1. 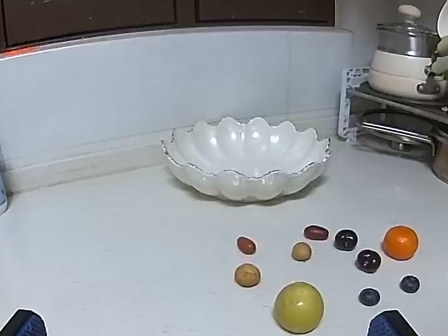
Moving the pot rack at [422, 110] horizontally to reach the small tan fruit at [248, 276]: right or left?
left
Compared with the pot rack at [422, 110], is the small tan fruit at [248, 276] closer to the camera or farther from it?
closer
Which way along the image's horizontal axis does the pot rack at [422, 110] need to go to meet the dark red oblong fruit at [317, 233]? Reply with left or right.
left
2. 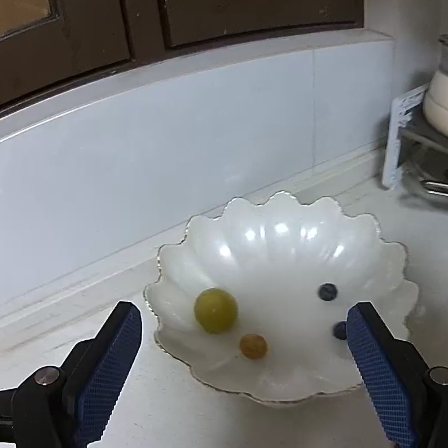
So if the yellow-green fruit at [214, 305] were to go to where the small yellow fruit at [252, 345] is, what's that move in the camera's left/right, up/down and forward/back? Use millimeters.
39mm right / 37mm down / 21mm back
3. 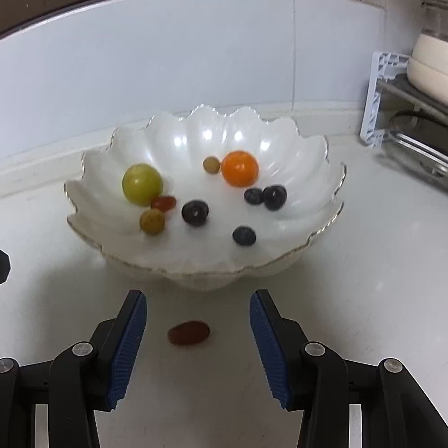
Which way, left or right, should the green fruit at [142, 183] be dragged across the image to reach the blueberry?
right
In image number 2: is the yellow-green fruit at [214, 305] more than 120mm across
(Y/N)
N
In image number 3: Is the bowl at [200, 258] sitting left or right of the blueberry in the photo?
left
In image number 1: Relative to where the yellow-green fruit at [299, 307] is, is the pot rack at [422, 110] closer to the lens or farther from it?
farther
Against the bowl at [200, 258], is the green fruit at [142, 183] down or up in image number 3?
up
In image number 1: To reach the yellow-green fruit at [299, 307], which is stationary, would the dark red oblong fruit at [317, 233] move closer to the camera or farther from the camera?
closer
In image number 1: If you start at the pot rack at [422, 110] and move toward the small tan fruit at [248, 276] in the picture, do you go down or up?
down
